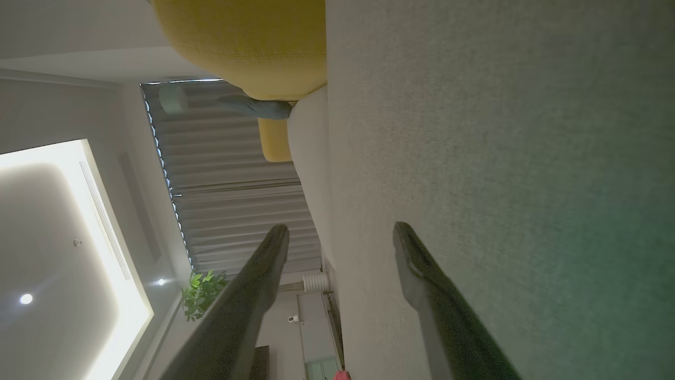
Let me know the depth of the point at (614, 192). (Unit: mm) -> Around 72 mm.
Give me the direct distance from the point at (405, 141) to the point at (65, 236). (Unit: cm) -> Around 328.9 cm.
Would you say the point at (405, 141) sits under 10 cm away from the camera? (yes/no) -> No.
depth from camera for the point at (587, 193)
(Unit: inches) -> Around 3.1 in.
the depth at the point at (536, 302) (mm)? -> Around 99 mm.
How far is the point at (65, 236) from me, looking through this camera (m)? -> Around 2.260 m.
